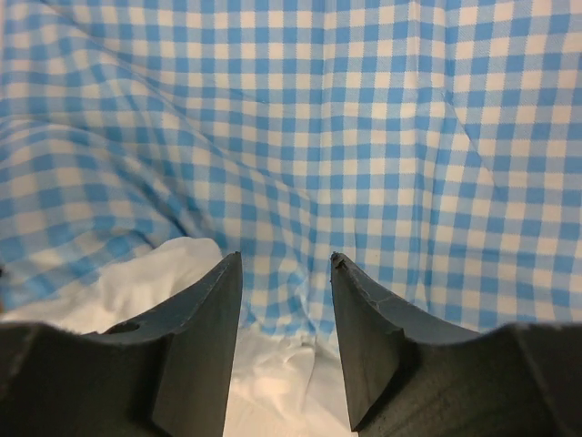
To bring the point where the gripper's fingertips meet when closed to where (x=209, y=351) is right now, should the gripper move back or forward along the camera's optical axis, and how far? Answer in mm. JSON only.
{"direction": "back", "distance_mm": 62}

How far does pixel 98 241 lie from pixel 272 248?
0.338ft

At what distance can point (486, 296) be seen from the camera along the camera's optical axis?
0.227 metres

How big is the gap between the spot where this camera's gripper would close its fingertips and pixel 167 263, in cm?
6.7

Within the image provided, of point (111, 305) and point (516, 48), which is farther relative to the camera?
point (516, 48)

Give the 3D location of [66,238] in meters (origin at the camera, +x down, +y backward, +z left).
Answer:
(0.009, -0.169, 0.107)

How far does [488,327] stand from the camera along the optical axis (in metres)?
0.226

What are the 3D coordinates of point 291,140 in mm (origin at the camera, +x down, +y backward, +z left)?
(-58, -261, 0)

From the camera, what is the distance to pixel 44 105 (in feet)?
0.763

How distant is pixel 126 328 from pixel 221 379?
0.039 m

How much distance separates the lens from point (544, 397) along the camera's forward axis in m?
0.030

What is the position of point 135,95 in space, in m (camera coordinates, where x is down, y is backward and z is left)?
(-0.082, -0.233, 0.103)

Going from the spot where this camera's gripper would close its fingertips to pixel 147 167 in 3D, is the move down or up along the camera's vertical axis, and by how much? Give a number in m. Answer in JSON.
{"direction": "up", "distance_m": 0.049}

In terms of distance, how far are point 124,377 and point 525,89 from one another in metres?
0.260

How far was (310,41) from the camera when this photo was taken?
24.8 centimetres

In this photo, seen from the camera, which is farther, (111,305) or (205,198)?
(205,198)

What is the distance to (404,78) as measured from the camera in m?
0.236

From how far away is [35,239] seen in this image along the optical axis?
16.3cm

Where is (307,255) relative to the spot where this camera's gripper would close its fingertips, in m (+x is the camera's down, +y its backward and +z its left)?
(0.008, -0.095, -0.013)

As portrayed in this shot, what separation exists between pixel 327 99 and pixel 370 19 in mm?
59

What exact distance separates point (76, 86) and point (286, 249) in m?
0.178

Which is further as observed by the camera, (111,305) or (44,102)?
(44,102)

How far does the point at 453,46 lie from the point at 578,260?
6.20 inches

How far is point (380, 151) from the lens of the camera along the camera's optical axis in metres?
0.239

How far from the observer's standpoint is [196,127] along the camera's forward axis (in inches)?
9.74
